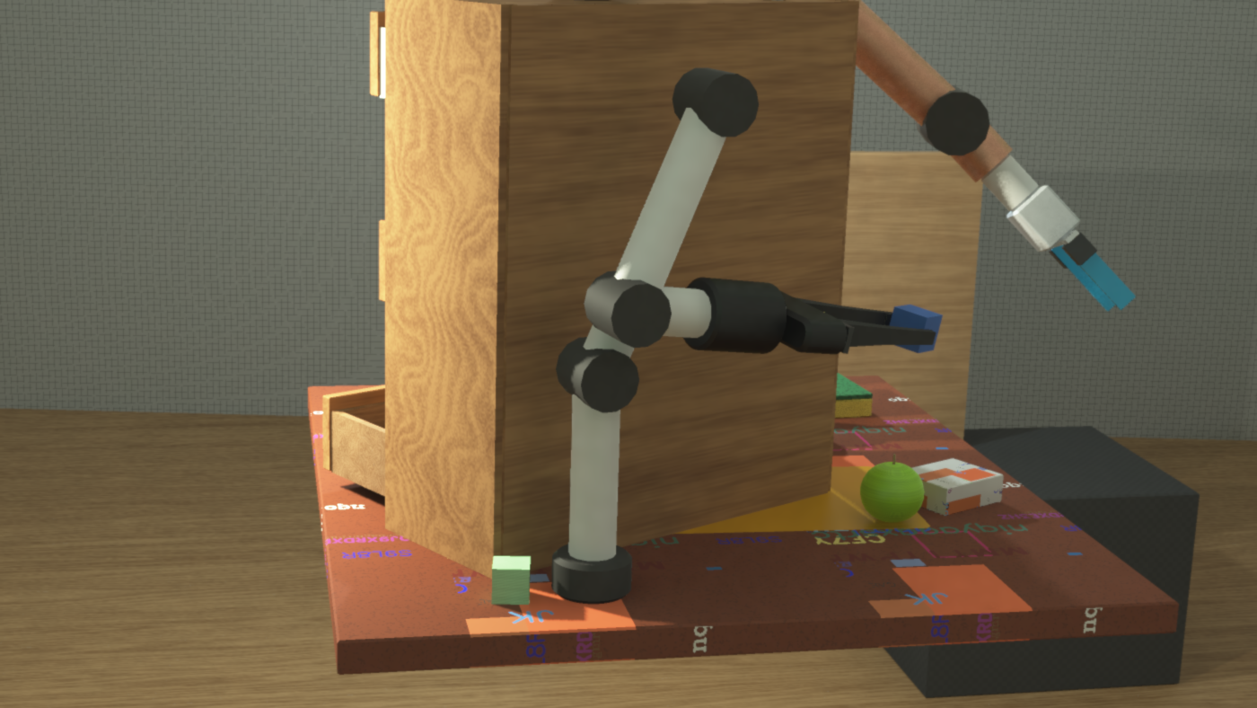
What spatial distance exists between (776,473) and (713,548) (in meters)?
0.150

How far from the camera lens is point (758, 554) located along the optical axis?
66.97 inches

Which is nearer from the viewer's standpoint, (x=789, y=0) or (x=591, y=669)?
(x=789, y=0)

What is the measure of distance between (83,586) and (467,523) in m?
2.661

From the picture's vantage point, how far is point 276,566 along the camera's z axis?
13.803 ft

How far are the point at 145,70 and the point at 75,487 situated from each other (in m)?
1.246

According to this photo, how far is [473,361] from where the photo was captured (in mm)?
1595

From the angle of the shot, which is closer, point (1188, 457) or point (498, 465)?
point (498, 465)

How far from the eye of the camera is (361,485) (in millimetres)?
1813

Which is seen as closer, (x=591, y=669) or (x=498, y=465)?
(x=498, y=465)

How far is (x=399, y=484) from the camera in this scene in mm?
1711

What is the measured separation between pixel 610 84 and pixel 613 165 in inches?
2.83

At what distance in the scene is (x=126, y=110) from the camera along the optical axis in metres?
5.232

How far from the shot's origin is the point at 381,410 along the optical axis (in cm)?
186.9

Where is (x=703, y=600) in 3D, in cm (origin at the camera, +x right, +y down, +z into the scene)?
(6.5, 21.3, 158.3)

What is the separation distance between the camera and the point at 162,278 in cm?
534.7

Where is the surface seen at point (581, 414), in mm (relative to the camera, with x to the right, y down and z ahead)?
(-40, 51, 1543)
